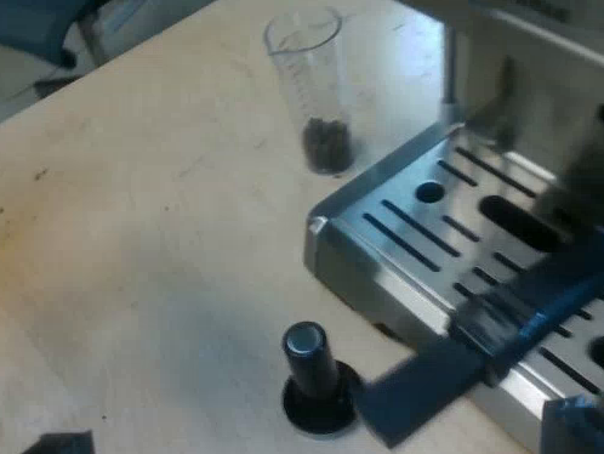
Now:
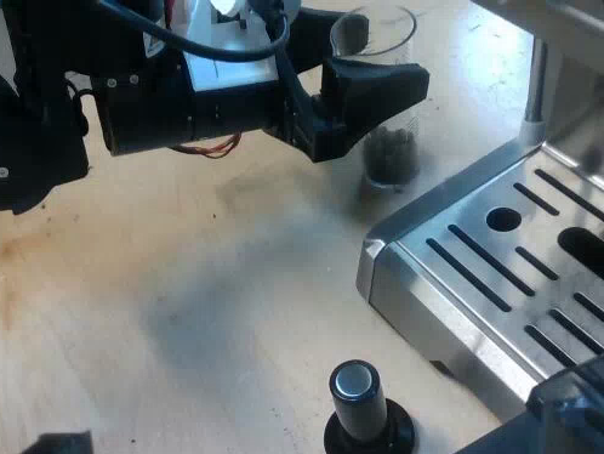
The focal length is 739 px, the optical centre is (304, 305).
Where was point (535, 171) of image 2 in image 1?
[456, 149]
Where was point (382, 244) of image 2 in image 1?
[323, 221]
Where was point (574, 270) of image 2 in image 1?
[492, 232]
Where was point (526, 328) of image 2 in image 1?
[455, 285]
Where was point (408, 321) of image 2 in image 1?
[351, 289]
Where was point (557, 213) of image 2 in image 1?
[475, 184]
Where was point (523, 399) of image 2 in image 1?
hidden
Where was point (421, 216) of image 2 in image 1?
[357, 194]
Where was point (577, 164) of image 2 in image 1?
[494, 142]
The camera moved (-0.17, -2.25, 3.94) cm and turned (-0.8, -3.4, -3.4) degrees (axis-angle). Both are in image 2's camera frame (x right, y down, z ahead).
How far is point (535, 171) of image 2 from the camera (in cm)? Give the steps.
Same point in image 1: (456, 149)
Lens distortion: small
Corrected for the turn = (456, 149) rotated by (0.8, 3.4, 3.4) degrees = (512, 147)
Parallax in y = 147 - 171 = -24 px
Pixels from centre = 147 - 305 = -158 px
Depth = (focal length * move down - pixels from centre * move ahead) / parallax = (739 * (-2.25) - (-158) * 3.94) / (-24) = (-1662.75 - (-622.52)) / (-24) = -1040.23 / (-24) = 43.3 cm
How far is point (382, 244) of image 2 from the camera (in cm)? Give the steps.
Same point in image 1: (323, 221)
Lens distortion: small
Corrected for the turn = (323, 221) rotated by (0.8, 3.4, 3.4) degrees = (372, 213)
Parallax in y = 213 - 244 = -31 px
Pixels from centre = 213 - 305 = -92 px
Depth = (focal length * move down - pixels from centre * move ahead) / parallax = (739 * (-2.25) - (-92) * 3.94) / (-31) = (-1662.75 - (-362.48)) / (-31) = -1300.27 / (-31) = 41.9 cm
